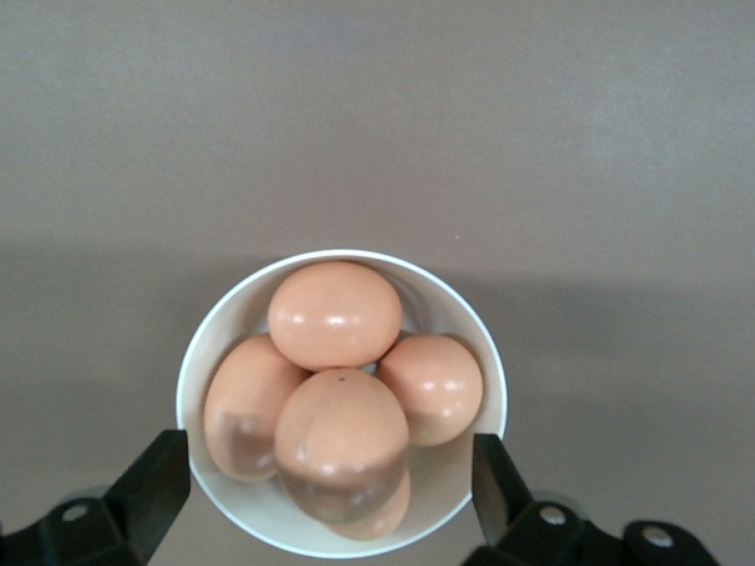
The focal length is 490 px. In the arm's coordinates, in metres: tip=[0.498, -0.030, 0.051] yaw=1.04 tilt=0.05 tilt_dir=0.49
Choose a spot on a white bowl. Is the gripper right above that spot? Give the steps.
White bowl: pixel (258, 508)
Spot straight below the gripper: (334, 443)
Offset right in the picture ≈ -0.031 m
Offset up in the picture ≈ -0.034 m
Picture right, in the arm's axes = (cos(yaw), sin(yaw)) = (cos(1.04), sin(1.04)) = (0.506, 0.862)
Picture up, in the arm's axes = (-sin(yaw), cos(yaw)) = (-0.862, 0.506)
Move = offset right × picture right + offset up × picture up = -0.031 × (0.506, 0.862) + (-0.034) × (-0.862, 0.506) = (0.014, -0.044) m
Target = tip + move = (0.498, -0.030) + (0.014, -0.044) = (0.512, -0.074) m
Length of the move = √(0.014² + (-0.044)²) = 0.046 m
Lined up (within 0.02 m)? 0.046 ≥ 0.02, so no
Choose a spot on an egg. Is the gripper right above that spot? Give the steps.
Egg: pixel (334, 315)
Spot straight below the gripper: (334, 443)
Offset right in the picture ≈ 0.001 m
Offset up in the picture ≈ 0.042 m
Picture right, in the arm's axes = (cos(yaw), sin(yaw)) = (cos(1.04), sin(1.04)) = (0.506, 0.862)
Picture up, in the arm's axes = (-sin(yaw), cos(yaw)) = (-0.862, 0.506)
Move = offset right × picture right + offset up × picture up = 0.001 × (0.506, 0.862) + 0.042 × (-0.862, 0.506) = (-0.036, 0.022) m
Target = tip + move = (0.498, -0.030) + (-0.036, 0.022) = (0.462, -0.008) m
Length of the move = √((-0.036)² + 0.022²) = 0.042 m
Lined up (within 0.02 m)? 0.042 ≥ 0.02, so no
